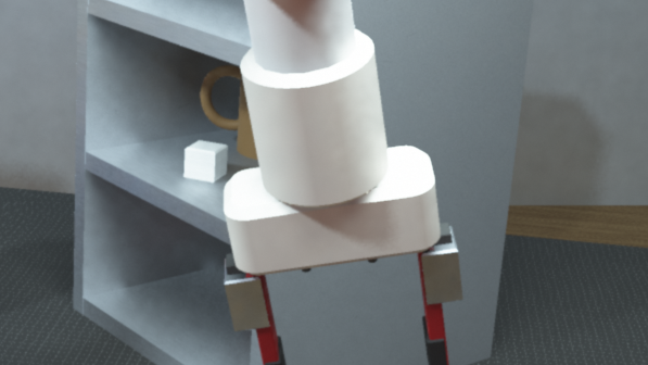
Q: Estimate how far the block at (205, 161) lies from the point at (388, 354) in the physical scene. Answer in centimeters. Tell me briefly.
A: The real-world distance between the point at (388, 354) and the block at (205, 161) is approximately 21.9 centimetres.
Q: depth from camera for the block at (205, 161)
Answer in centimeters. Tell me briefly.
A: The distance between the lens and the block at (205, 161) is 107.4 centimetres.
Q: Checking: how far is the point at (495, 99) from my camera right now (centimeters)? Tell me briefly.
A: The point at (495, 99) sits 107.2 centimetres from the camera.
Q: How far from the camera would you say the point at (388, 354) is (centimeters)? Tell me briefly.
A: The point at (388, 354) appears at a camera distance of 107.3 centimetres.
